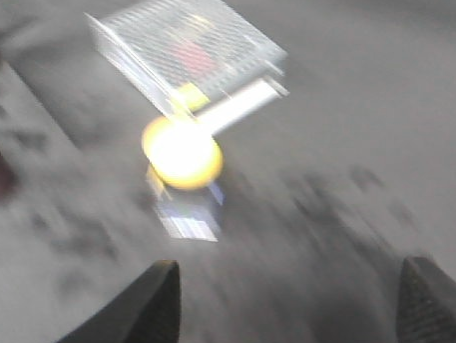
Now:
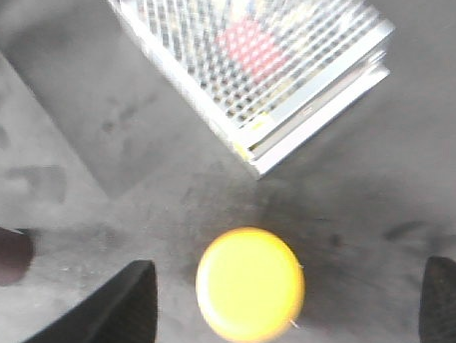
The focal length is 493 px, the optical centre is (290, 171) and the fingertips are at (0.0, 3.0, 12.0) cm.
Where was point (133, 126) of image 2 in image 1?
[101, 109]
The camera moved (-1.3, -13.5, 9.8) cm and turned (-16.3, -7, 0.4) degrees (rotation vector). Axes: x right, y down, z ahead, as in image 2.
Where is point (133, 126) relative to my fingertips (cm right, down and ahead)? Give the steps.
In image 1: (101, 109)
Lens distortion: small
Corrected for the turn = (101, 109) rotated by (16.3, 7, -0.4) degrees = (155, -36)
Shift in y = -36 - 126 = -162 px
Pixels from centre = -36 - 171 = -207 px
Depth = (focal length × move down - pixels from centre × move ahead) / shift = (493 × (-13.5) - (-207) × 9.8) / (-162) = (-6655.5 - (-2028.6)) / (-162) = -4626.9 / (-162) = 28.6 cm
Right of the camera = (x - centre x) × depth / focal length = (133 - 290) × 28.6 / 493 = -9.1 cm
Down from the camera = (y - centre y) × depth / focal length = (126 - 171) × 28.6 / 493 = -2.6 cm
From the fingertips = (right, down, depth) - fingertips = (-9.1, -2.6, 28.6) - (0.0, 3.0, 12.0) = (-9.1, -5.6, 16.6) cm
Between the fingers? no
